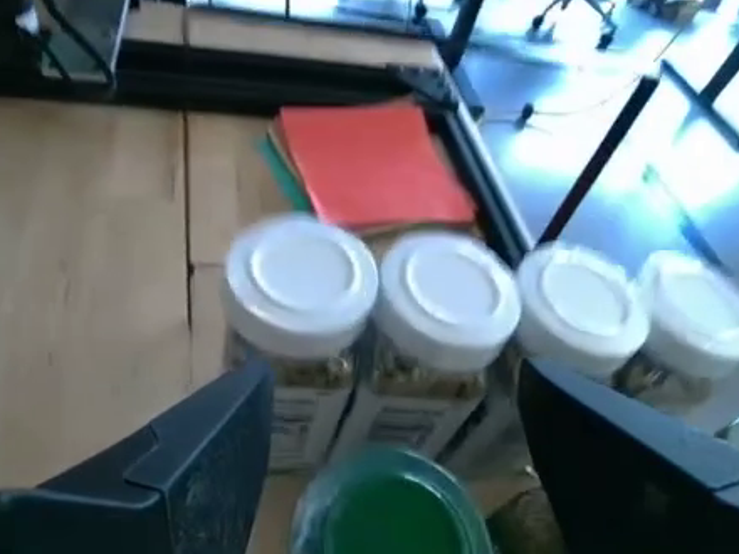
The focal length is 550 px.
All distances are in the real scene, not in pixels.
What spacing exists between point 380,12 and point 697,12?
2114 millimetres

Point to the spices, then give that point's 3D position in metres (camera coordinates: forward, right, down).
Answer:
(301, 284), at (0.153, -0.019, 0.002)

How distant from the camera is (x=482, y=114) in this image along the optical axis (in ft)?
6.952

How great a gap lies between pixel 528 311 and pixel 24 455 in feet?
0.768

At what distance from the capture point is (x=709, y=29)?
3.318m

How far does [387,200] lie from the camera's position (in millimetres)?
401

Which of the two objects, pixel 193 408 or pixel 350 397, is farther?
pixel 350 397

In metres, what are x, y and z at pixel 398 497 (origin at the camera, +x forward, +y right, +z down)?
(0.121, 0.006, 0.049)

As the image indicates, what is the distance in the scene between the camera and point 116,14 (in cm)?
46.2

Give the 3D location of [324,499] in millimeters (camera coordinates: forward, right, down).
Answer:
(118, -10, 49)

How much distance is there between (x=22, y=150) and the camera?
371 millimetres

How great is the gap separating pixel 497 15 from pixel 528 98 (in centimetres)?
77.4

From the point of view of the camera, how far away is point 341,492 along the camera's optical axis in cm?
11.9

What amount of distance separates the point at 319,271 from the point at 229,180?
0.879ft

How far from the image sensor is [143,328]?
303 mm

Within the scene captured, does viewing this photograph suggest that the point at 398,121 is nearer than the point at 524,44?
Yes

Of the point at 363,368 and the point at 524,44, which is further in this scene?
the point at 524,44

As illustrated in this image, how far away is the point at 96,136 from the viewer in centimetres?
39.8
